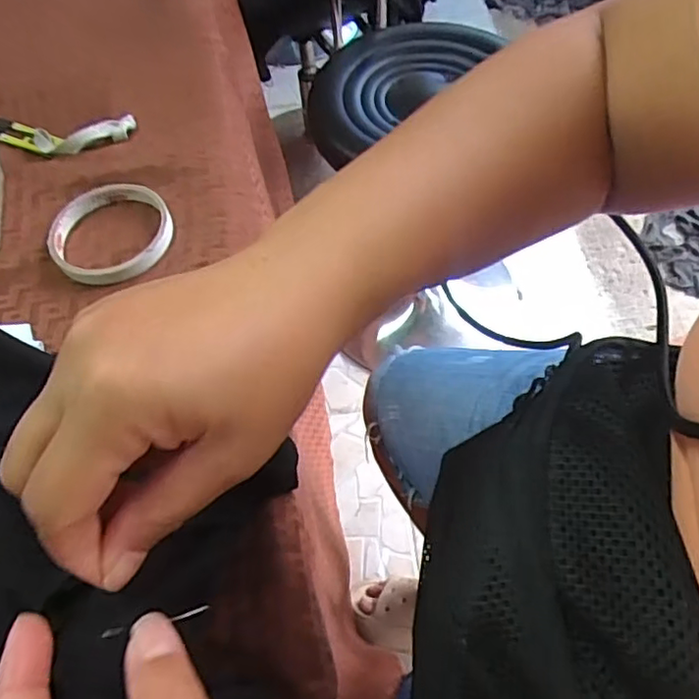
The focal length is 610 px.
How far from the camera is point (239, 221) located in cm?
44.7

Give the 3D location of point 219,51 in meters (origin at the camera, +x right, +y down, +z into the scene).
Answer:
(-0.125, -0.286, 0.589)

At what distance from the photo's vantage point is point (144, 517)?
19.3cm

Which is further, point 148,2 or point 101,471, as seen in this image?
point 148,2

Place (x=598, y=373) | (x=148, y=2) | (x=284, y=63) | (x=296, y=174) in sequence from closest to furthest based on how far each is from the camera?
1. (x=598, y=373)
2. (x=148, y=2)
3. (x=296, y=174)
4. (x=284, y=63)

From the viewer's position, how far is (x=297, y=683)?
0.291 m

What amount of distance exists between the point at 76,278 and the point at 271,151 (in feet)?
2.042

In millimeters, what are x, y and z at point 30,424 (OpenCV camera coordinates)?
(-95, 22, 183)

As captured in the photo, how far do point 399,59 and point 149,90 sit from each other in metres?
0.467

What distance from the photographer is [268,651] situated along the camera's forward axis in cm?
29.6

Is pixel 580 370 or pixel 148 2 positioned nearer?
pixel 580 370

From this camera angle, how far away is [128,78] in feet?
1.842

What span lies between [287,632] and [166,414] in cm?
18.3

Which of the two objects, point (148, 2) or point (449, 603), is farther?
point (148, 2)

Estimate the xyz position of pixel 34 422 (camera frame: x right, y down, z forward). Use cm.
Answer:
(-9.3, 2.2, 18.2)

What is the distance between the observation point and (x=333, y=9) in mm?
971

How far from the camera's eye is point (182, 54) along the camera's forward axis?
0.572 m

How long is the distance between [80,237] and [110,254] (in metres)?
0.033

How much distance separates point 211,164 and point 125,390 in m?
0.344

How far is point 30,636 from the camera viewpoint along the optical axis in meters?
0.193

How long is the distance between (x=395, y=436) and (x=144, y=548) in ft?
1.354

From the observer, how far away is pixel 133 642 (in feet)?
0.626

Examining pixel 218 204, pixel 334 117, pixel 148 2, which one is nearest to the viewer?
pixel 218 204
